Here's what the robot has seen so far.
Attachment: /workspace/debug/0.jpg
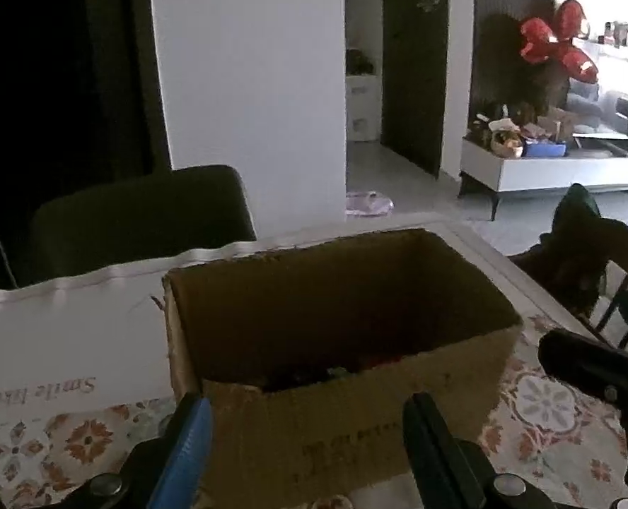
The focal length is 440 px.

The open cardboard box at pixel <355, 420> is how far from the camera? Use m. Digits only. 0.255
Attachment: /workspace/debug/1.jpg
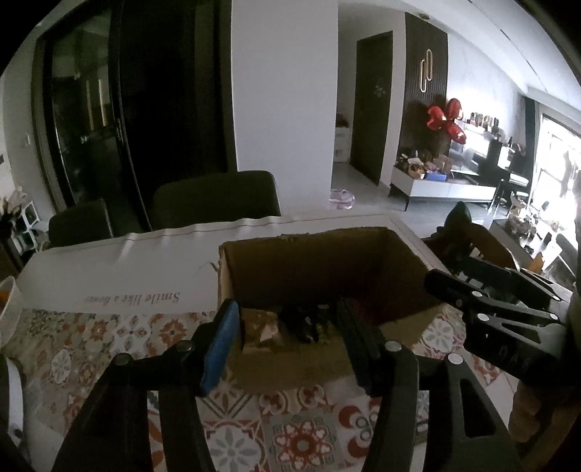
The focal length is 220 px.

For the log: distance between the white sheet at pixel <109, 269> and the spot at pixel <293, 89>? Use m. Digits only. 1.184
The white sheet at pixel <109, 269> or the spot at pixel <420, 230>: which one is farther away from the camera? spot at pixel <420, 230>
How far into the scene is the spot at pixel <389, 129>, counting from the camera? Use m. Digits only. 2.147
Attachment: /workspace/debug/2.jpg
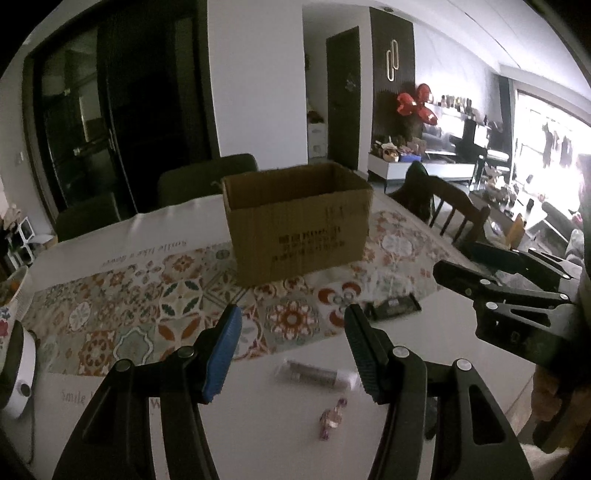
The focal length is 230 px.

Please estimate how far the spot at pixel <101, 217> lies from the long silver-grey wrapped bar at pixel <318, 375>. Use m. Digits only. 0.872
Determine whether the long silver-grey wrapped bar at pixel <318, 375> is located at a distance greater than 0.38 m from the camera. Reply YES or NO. NO
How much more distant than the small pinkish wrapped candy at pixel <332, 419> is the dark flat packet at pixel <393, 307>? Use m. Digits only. 0.121
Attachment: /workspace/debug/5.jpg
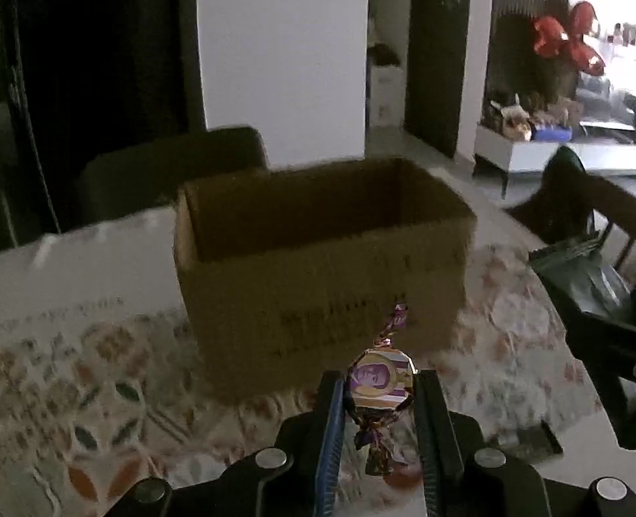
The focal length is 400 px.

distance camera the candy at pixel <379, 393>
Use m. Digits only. 0.110
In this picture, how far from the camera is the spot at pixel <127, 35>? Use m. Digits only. 1.207
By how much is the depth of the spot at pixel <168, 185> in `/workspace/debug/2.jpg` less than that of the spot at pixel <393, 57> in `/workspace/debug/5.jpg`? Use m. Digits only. 2.683
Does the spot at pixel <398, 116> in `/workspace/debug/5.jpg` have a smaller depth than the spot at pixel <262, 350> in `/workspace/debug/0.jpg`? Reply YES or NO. NO
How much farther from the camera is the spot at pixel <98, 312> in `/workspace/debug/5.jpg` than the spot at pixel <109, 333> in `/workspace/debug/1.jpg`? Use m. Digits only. 0.161
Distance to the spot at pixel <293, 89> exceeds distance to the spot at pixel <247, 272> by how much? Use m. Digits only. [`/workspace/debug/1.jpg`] 0.712
